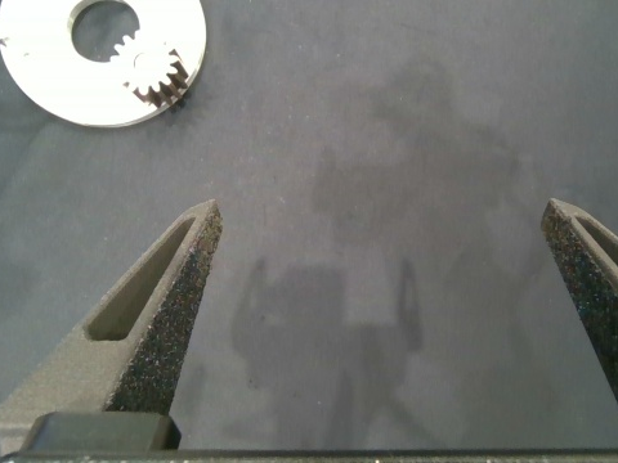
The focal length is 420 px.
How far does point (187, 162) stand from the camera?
1.008 ft

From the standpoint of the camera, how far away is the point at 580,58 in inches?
12.24

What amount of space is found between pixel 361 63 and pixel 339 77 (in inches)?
0.80

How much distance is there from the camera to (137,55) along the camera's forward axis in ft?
0.95

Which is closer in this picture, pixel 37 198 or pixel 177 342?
pixel 177 342

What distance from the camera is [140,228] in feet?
1.00

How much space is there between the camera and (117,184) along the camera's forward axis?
0.31 metres

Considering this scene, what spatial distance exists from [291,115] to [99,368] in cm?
26.0

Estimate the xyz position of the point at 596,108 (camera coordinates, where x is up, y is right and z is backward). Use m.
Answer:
(0.097, 0.225, -0.308)

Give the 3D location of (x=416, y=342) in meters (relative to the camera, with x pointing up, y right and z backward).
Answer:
(-0.080, 0.078, -0.296)

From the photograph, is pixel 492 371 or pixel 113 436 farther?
pixel 492 371

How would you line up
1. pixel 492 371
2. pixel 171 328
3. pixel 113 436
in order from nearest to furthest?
pixel 113 436
pixel 171 328
pixel 492 371

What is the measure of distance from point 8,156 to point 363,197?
252 millimetres

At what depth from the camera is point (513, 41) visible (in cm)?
31.2

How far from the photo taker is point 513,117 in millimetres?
308

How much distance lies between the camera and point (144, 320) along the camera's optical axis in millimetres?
84

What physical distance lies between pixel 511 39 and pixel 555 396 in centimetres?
27.4

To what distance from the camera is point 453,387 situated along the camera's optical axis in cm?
29.3

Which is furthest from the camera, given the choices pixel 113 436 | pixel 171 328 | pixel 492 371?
pixel 492 371

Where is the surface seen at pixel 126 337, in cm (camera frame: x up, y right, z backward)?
(-2.0, -3.4, -8.1)

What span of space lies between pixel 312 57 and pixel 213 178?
0.382ft

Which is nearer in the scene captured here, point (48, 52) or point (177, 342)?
point (177, 342)

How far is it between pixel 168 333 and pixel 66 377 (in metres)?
0.02
